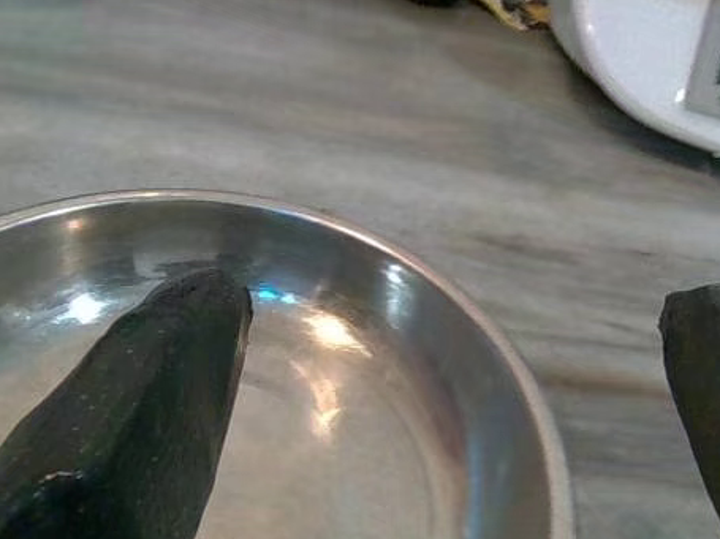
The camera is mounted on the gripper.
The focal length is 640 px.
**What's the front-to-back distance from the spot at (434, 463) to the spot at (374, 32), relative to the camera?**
25.2 centimeters.

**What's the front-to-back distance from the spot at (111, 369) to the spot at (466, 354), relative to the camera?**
10.2 centimeters.

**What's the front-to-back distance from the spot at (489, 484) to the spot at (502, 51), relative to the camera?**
28.8 centimeters.

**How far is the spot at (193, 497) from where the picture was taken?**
8.0 centimeters.

